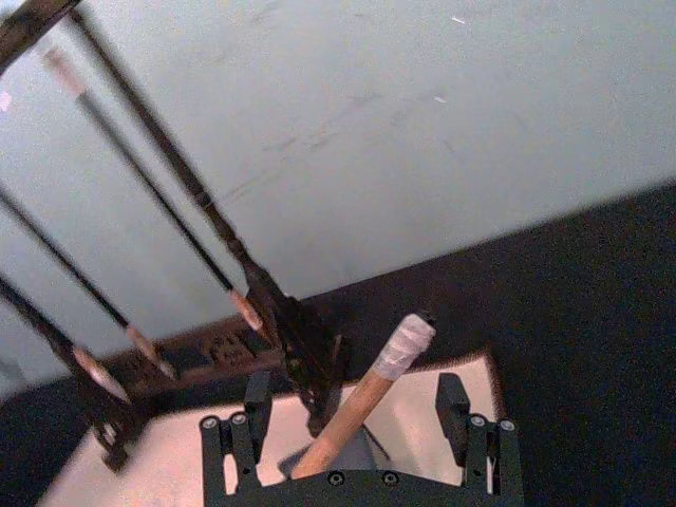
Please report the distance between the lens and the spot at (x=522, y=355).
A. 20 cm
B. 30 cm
B. 30 cm
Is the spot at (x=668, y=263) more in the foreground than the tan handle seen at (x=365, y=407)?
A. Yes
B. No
B. No
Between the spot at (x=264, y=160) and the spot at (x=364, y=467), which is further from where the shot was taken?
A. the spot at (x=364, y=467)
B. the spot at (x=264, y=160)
B. the spot at (x=264, y=160)
